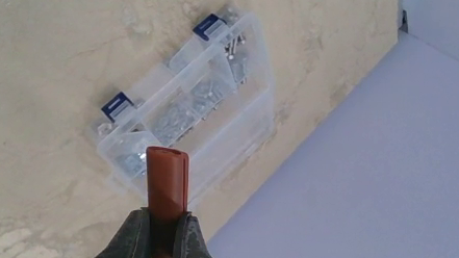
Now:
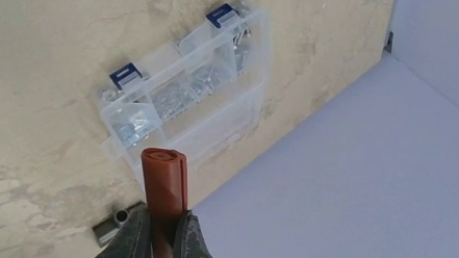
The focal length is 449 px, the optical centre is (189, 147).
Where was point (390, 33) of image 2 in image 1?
[403, 12]
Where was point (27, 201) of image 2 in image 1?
[43, 247]
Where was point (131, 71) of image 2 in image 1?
[122, 100]
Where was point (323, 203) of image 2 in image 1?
[359, 202]
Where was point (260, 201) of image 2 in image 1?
[292, 208]
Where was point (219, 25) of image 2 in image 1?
[206, 37]
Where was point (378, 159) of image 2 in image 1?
[411, 147]
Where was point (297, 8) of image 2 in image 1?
[292, 5]
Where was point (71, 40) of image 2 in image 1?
[51, 79]
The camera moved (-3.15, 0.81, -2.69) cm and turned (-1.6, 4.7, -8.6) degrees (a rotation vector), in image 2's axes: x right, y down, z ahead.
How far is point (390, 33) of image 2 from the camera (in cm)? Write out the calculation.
Match in image 1: (403, 12)
Lens distortion: small
With the camera's turn undone = (403, 12) rotated by (1.6, -4.7, 8.6) degrees = (379, 33)
Disparity in x = 379 - 390 = -11 px
Pixels from centre = 379 - 189 = 190 px
Depth = (focal length × move right - pixels from centre × move ahead) / disparity = (449 × (-3.15) - 190 × (-2.69)) / (-11) = (-1414.35 - (-511.1)) / (-11) = -903.25 / (-11) = 82.1 cm
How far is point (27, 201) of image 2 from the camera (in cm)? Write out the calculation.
Match in image 1: (43, 247)
Lens distortion: small
With the camera's turn undone = (43, 247) rotated by (1.6, -4.7, 8.6) degrees = (-11, 211)
Disparity in x = -11 - 27 = -38 px
Pixels from centre = -11 - 189 = -200 px
Depth = (focal length × move right - pixels from centre × move ahead) / disparity = (449 × (-3.15) - (-200) × (-2.69)) / (-38) = (-1414.35 - 538) / (-38) = -1952.35 / (-38) = 51.4 cm
